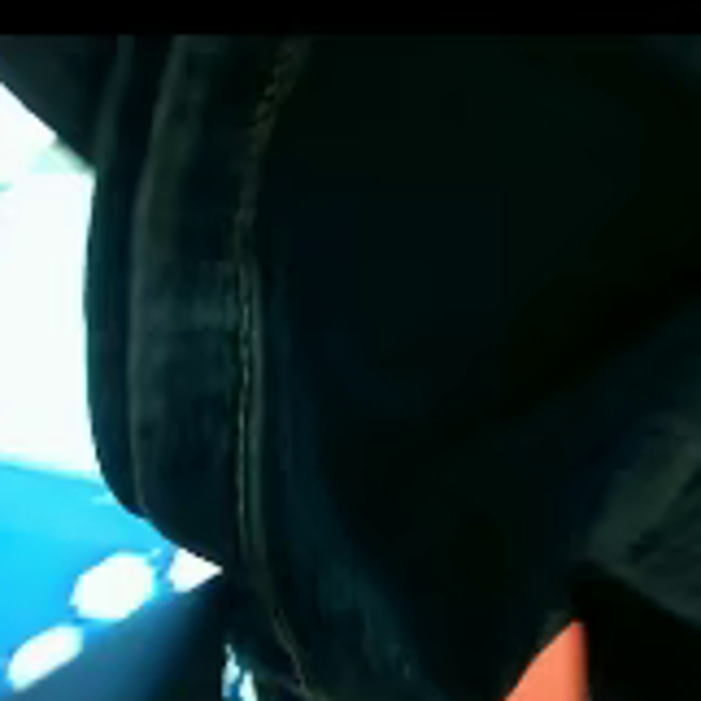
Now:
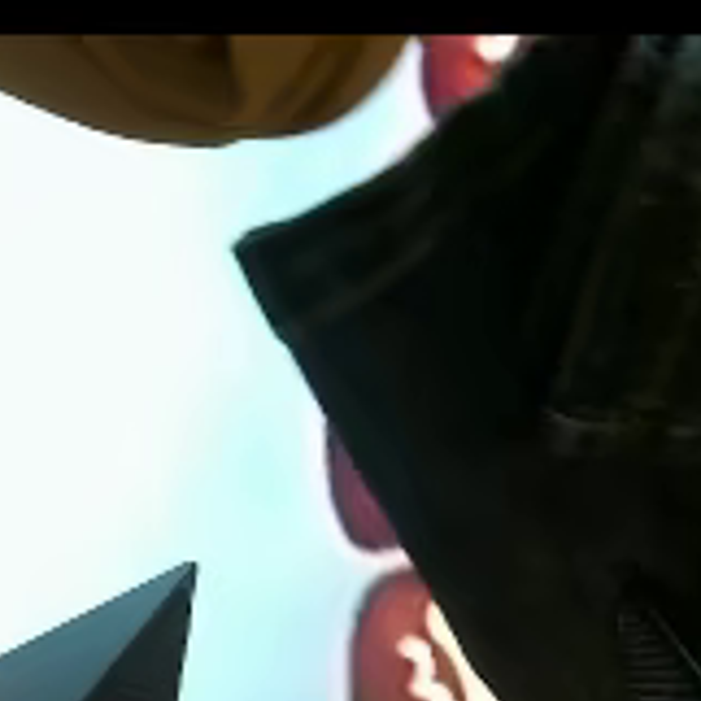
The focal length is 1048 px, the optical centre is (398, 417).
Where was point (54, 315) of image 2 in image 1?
out of view
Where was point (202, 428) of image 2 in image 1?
out of view
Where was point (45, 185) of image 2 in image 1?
out of view
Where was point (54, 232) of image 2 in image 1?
out of view
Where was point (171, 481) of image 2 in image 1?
out of view
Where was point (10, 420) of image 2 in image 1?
out of view
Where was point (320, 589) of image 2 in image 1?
out of view
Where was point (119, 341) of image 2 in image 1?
out of view
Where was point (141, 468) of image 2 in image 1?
out of view
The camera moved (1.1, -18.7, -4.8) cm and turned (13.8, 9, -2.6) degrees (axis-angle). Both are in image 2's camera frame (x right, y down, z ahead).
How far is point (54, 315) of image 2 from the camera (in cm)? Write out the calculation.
In image 1: out of view, so can't triangulate
Estimated depth: about 17.3 cm
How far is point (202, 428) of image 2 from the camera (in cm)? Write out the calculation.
In image 1: out of view, so can't triangulate
Estimated depth: about 18.9 cm
